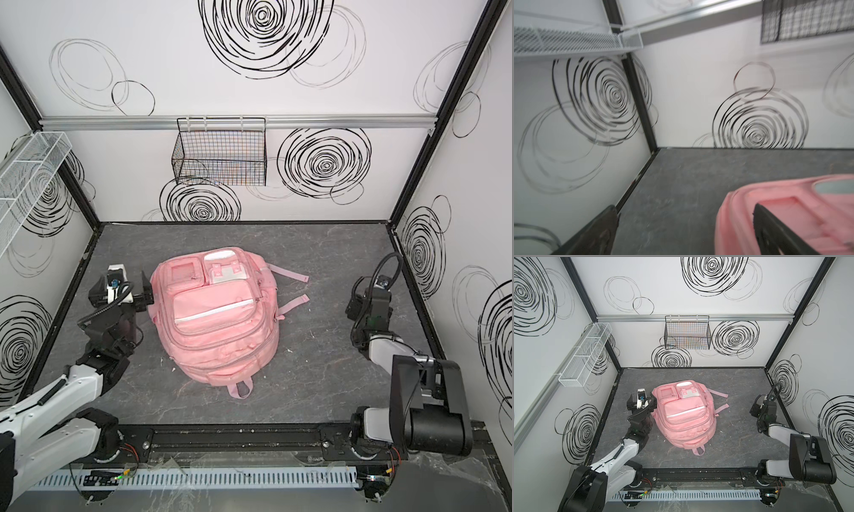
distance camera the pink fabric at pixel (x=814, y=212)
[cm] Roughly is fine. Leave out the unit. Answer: 21
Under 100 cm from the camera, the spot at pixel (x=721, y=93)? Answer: Yes.
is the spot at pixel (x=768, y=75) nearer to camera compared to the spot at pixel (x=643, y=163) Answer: Yes.
